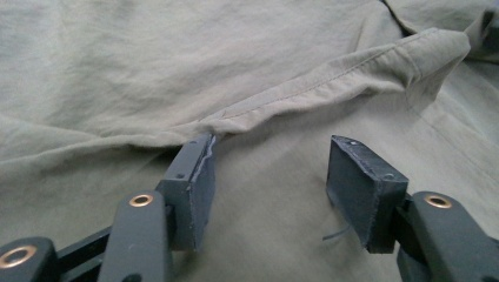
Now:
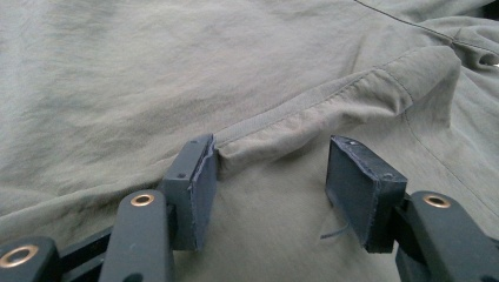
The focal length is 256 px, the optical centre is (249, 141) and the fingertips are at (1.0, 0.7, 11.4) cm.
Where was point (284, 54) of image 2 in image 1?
[295, 30]
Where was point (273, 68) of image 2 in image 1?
[285, 42]
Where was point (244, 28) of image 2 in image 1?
[258, 7]
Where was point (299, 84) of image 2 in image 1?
[310, 56]
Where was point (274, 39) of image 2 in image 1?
[286, 17]
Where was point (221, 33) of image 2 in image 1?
[238, 11]
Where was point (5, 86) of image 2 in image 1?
[48, 45]
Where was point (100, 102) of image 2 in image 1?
[134, 65]
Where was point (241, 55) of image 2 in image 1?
[257, 30]
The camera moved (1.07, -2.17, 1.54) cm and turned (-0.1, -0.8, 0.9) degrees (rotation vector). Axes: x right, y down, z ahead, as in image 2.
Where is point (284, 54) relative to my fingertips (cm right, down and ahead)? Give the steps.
Same point in image 1: (295, 30)
Lens distortion: small
Corrected for the turn = (295, 30) rotated by (0.1, 0.8, -0.9) degrees = (297, 28)
Disparity in y = 28 − 54 = -26 px
Pixels from centre = 28 − 141 = -113 px
Depth = (focal length × move down − pixels from centre × move ahead) / disparity = (256 × (-2.17) − (-113) × 1.54) / (-26) = (-555.52 − (-174.02)) / (-26) = -381.5 / (-26) = 14.7 cm
Right of the camera = (x − centre x) × depth / focal length = (284 − 249) × 14.7 / 256 = 2.0 cm
Down from the camera = (y − centre y) × depth / focal length = (54 − 141) × 14.7 / 256 = -5.0 cm
From the fingertips = (right, down, depth) − fingertips = (2.0, -5.0, 14.7) − (1.0, 0.7, 11.4) = (1.0, -5.7, 3.3) cm
Between the fingers? no
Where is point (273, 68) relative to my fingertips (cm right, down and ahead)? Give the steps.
Same point in image 1: (285, 42)
Lens distortion: small
Corrected for the turn = (285, 42) rotated by (0.1, 0.8, -0.9) degrees = (287, 41)
Disparity in y = 41 − 68 = -27 px
Pixels from centre = 41 − 141 = -100 px
Depth = (focal length × move down − pixels from centre × move ahead) / disparity = (256 × (-2.17) − (-100) × 1.54) / (-27) = (-555.52 − (-154)) / (-27) = -401.52 / (-27) = 14.9 cm
Right of the camera = (x − centre x) × depth / focal length = (273 − 249) × 14.9 / 256 = 1.4 cm
Down from the camera = (y − centre y) × depth / focal length = (68 − 141) × 14.9 / 256 = -4.2 cm
From the fingertips = (right, down, depth) − fingertips = (1.4, -4.2, 14.9) − (1.0, 0.7, 11.4) = (0.4, -4.9, 3.5) cm
Between the fingers? no
